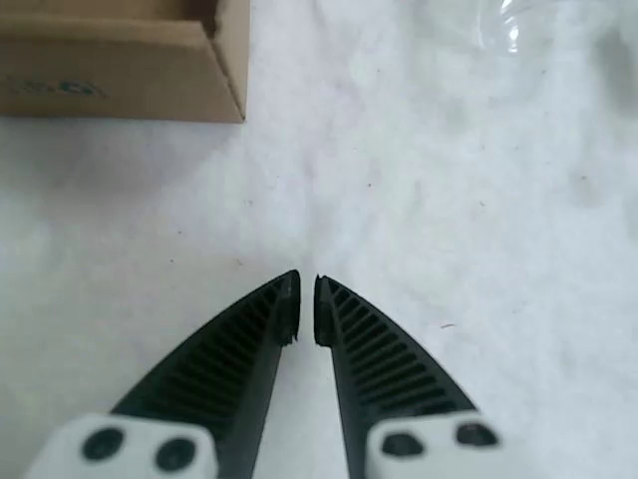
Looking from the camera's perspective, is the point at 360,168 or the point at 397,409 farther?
the point at 360,168

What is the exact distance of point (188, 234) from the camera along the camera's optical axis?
14.9cm

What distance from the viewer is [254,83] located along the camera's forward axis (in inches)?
6.04

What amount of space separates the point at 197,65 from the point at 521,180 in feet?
0.374

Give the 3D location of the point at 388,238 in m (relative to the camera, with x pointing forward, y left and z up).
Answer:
(0.154, -0.021, 0.001)

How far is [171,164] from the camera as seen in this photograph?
5.90 inches

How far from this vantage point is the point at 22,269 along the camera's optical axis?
145 mm

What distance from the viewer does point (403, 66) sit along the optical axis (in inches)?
6.22

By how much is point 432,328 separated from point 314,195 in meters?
0.060

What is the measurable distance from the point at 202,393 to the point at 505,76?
5.64 inches

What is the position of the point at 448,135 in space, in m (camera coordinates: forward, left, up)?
(0.158, -0.042, 0.037)

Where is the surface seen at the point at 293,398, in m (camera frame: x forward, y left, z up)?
(0.151, 0.012, -0.053)

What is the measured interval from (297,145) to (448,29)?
0.220 ft

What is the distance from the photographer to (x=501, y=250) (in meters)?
0.156

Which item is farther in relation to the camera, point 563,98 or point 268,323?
point 563,98

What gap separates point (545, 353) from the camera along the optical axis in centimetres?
15.5

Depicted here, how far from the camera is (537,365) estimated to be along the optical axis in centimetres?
15.4

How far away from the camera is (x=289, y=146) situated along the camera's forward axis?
0.153 metres

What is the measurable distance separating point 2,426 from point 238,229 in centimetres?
9.7

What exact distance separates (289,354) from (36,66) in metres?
0.107

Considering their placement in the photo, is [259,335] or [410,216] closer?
[259,335]
